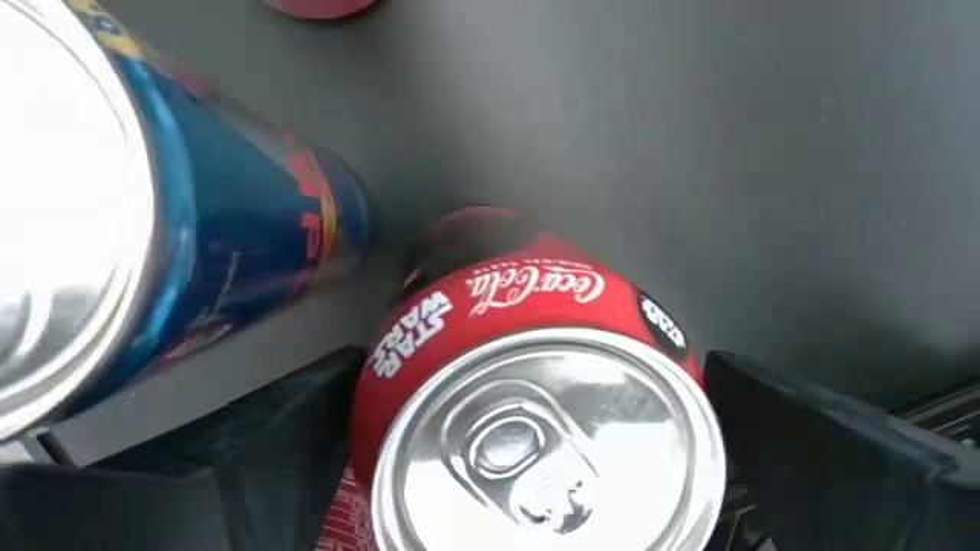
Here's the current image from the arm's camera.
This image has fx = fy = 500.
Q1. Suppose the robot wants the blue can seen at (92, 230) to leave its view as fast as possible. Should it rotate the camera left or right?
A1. right

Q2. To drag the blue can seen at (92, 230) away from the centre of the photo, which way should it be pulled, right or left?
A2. left

